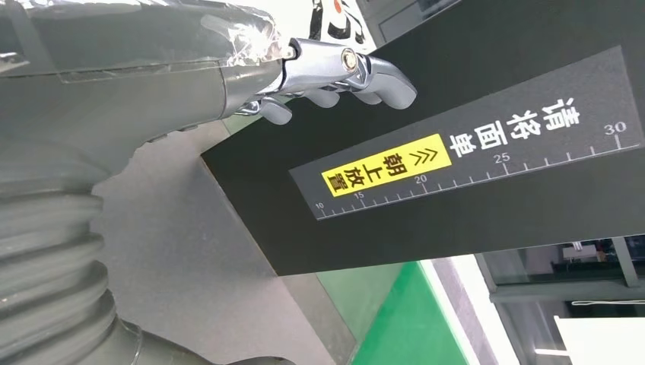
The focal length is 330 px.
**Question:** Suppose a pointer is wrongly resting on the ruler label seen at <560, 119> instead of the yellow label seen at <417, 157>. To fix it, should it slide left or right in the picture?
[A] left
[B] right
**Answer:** A

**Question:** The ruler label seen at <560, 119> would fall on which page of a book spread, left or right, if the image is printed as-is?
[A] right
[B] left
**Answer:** A

